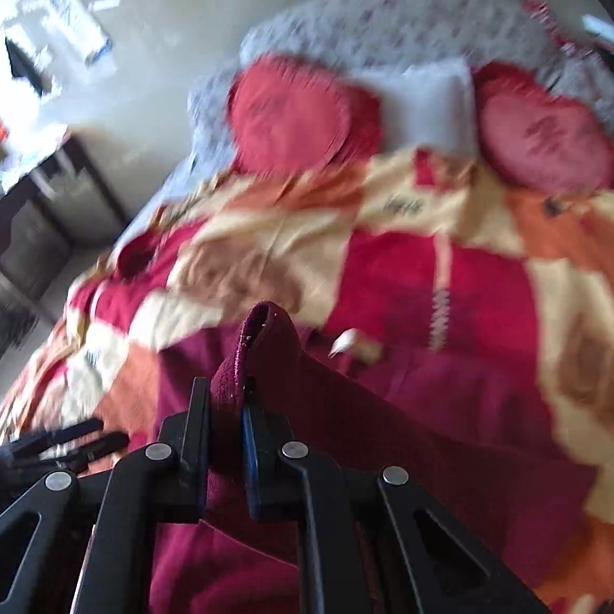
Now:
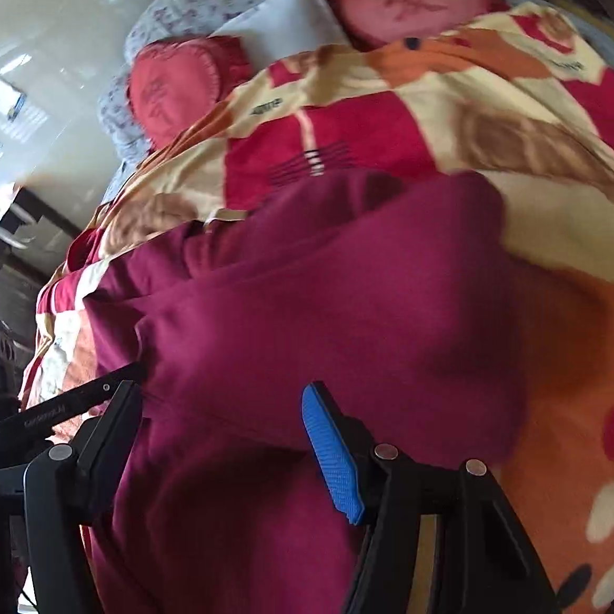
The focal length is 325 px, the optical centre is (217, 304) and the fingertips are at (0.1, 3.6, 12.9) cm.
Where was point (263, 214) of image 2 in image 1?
[412, 382]
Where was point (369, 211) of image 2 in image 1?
[499, 435]
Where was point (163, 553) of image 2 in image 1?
out of view
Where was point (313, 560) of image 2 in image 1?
out of view
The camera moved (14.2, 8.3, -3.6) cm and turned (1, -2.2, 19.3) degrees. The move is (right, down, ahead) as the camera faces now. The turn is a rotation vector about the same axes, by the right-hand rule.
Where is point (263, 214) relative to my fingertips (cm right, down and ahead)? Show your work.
Match in image 1: (412, 382)
Lens distortion: too large to triangulate
Depth ≈ 26.1 cm
Right of the camera ≈ 3.8 cm
Down from the camera ≈ -7.5 cm
From the fingertips = (right, down, depth) - fingertips = (3.8, -7.5, 26.1) - (0.1, 3.6, 12.9) = (3.7, -11.1, 13.2) cm
Is that point where the fingertips would close? no
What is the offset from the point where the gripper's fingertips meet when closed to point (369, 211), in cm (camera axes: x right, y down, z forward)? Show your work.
Match in image 1: (499, 435)
Lens distortion: too large to triangulate
Depth ≈ 19.1 cm
Right of the camera ≈ 10.0 cm
Down from the camera ≈ -6.1 cm
From the fingertips = (right, down, depth) - fingertips = (10.0, -6.1, 19.1) - (0.1, 3.6, 12.9) = (9.9, -9.7, 6.2) cm
Is that point where the fingertips would close? no
